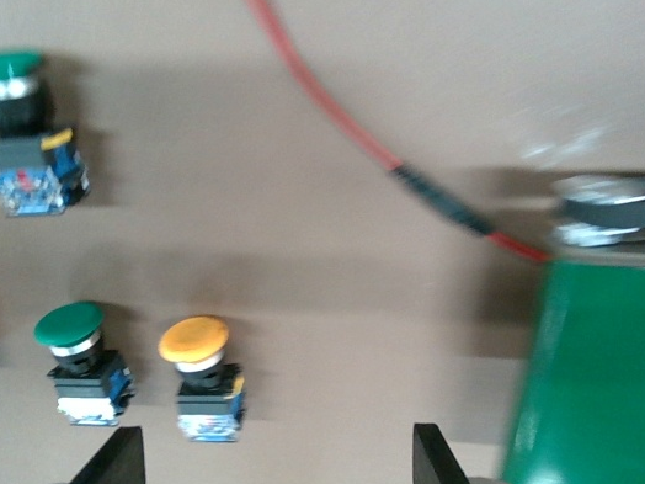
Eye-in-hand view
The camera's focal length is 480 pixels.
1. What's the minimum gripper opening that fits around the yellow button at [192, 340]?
~3.8 cm
